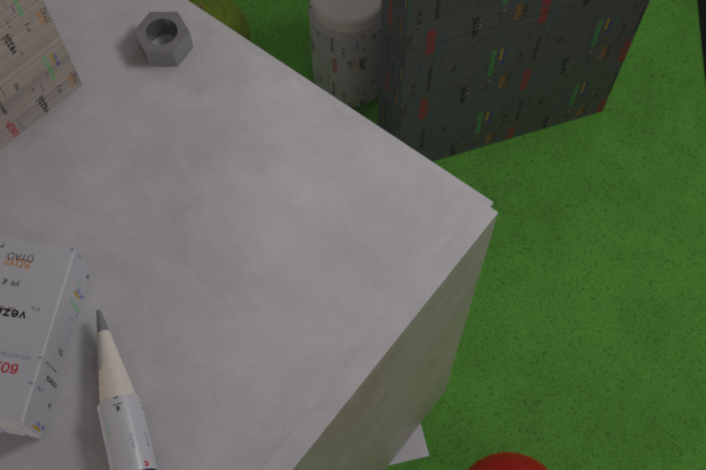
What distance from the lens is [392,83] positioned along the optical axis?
0.76 m

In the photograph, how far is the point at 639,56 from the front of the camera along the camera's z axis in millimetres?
895

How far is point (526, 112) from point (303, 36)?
0.751 feet

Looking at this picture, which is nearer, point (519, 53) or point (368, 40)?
point (519, 53)

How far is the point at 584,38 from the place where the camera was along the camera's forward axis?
2.447 ft

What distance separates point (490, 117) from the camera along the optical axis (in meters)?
0.81

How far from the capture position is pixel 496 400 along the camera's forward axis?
75.8 centimetres

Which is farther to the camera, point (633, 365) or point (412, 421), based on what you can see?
point (633, 365)

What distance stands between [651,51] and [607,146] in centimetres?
11.5

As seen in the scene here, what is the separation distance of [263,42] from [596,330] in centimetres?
40.4

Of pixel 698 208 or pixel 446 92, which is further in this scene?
pixel 698 208

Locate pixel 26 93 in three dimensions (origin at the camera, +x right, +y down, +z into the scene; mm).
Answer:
(-162, -70, 475)

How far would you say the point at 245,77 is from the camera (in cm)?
50.6

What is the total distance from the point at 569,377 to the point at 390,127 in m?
0.25

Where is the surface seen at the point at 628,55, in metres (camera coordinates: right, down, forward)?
(0.257, -0.168, 0.896)

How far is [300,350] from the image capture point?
0.44 meters

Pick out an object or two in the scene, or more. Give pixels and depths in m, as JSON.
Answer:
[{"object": "nut", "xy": [159, 28], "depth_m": 0.512}]

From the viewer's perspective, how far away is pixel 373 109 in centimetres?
87.3
